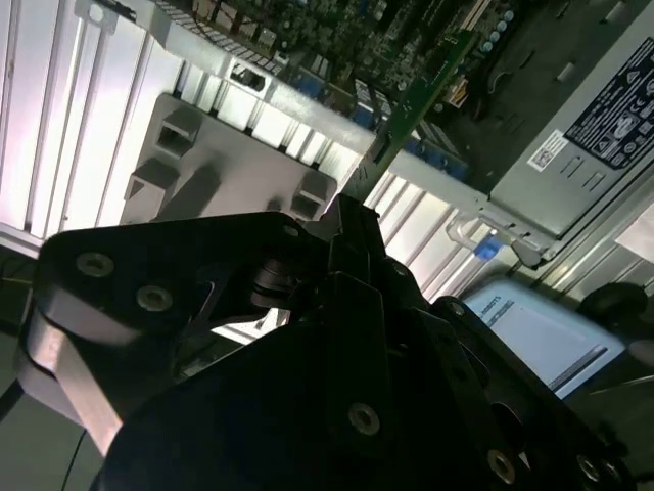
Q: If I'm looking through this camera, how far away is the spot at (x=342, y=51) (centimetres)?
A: 36.5 centimetres
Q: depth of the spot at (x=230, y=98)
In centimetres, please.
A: 41.0 centimetres
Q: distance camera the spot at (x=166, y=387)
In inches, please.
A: 2.8 inches
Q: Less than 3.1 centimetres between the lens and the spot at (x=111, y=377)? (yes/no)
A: no
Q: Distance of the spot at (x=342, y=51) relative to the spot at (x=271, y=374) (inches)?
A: 13.9 inches
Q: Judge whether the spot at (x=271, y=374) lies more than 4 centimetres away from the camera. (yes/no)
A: yes
